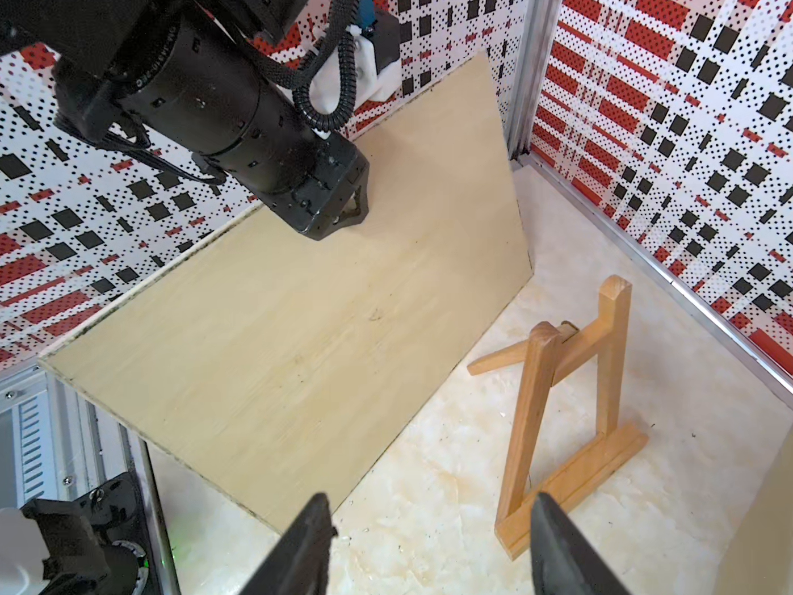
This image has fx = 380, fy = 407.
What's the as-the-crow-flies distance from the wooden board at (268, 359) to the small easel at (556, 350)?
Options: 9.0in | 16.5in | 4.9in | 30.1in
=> 9.0in
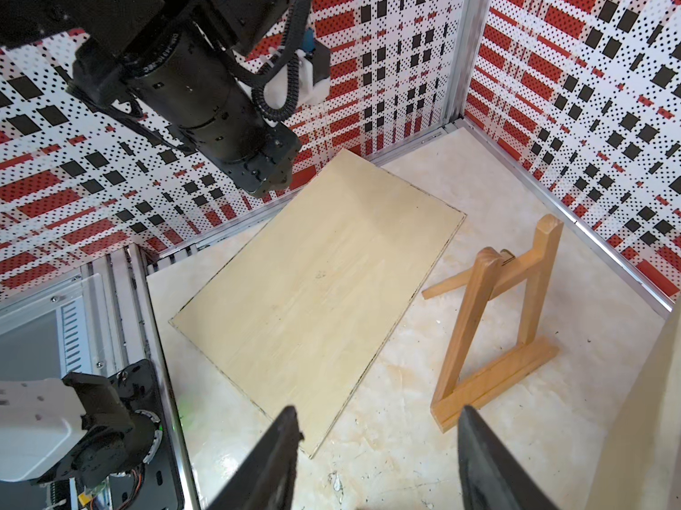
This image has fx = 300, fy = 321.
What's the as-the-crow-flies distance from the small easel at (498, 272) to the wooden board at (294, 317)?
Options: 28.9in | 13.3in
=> 13.3in
